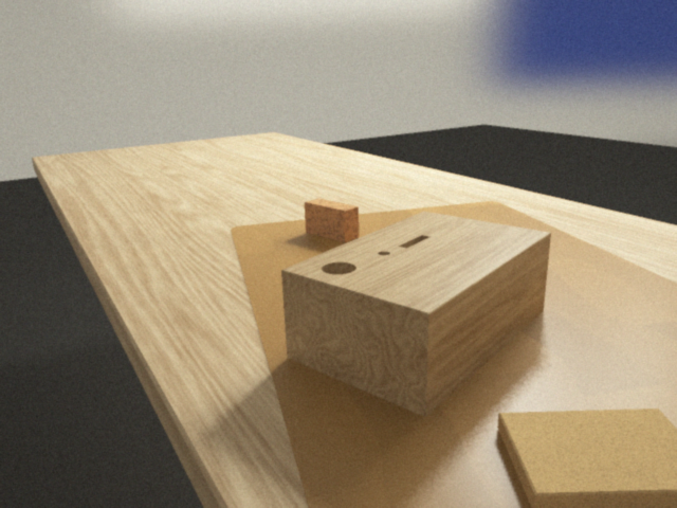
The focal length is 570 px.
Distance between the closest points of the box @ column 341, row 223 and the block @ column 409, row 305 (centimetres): 12.0 centimeters
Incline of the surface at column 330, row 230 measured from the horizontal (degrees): 90°
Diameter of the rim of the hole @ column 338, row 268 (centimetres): 2.1 centimeters
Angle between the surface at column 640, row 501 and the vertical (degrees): 0°
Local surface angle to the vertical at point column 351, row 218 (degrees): 0°
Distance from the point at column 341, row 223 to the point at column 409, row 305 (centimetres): 28.6 centimeters
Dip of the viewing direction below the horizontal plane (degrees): 19°
